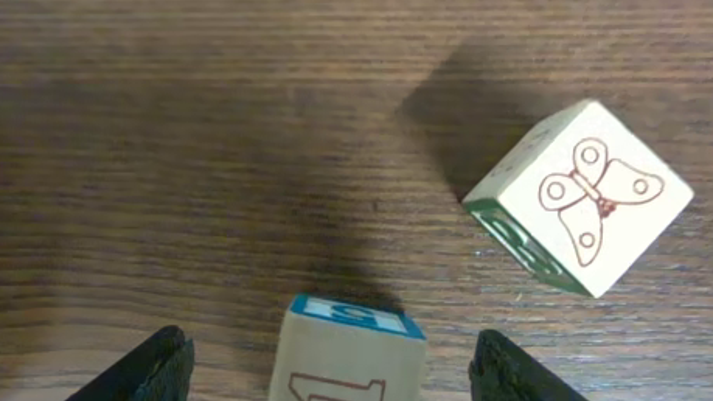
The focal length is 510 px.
depth to the surface at 117,111:
13.8 cm
the surface at 98,149 z distance from camera:
13.7 cm
the surface at 224,241 camera range:
13.6 cm
